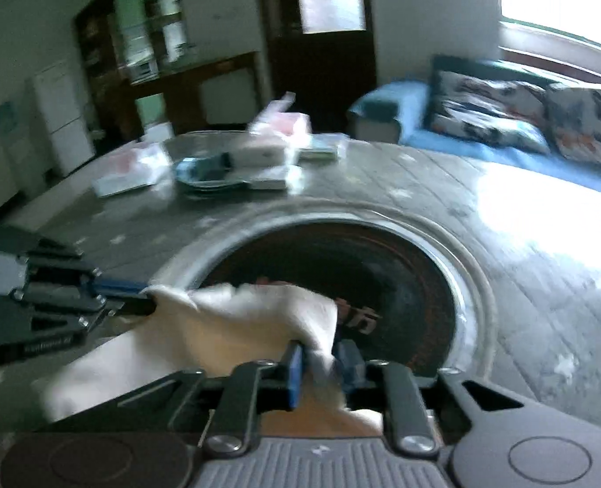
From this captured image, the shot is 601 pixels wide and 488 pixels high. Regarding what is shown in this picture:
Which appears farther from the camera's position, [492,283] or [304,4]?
[304,4]

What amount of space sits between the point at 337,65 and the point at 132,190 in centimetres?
210.8

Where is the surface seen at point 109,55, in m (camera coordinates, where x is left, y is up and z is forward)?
(2.479, 2.474, 3.171)

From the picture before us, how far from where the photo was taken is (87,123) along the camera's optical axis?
11.591 feet

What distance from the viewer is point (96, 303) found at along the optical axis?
0.638 feet

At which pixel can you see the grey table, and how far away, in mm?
[563,272], 233 mm

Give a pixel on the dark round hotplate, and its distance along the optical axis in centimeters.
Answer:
(387, 281), 26.9 centimeters

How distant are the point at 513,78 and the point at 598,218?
5.157 ft

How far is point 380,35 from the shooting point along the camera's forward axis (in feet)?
5.655

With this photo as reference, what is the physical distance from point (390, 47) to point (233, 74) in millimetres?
1240

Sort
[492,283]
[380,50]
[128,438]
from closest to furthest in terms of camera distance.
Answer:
[128,438] → [492,283] → [380,50]

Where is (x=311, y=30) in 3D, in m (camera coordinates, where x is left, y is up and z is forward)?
(-0.061, 1.713, 2.208)

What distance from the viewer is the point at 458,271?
262 mm

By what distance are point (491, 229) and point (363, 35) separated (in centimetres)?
217.4

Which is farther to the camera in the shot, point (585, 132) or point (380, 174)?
point (585, 132)

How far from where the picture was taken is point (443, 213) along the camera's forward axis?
331 millimetres

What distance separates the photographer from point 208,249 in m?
0.339

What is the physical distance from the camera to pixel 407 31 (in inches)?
63.47

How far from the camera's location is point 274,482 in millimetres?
42
